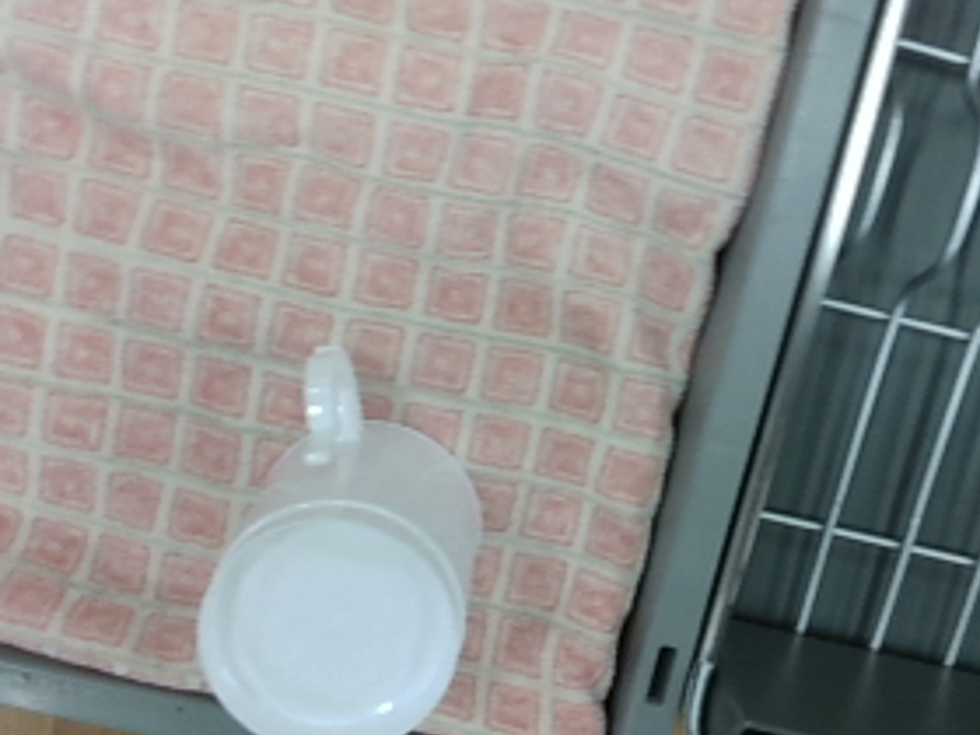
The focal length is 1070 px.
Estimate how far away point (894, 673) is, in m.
0.40
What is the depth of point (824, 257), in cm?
31.2
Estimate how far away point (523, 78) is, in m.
0.32
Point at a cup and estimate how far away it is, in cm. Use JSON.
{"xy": [334, 621], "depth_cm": 27.6}
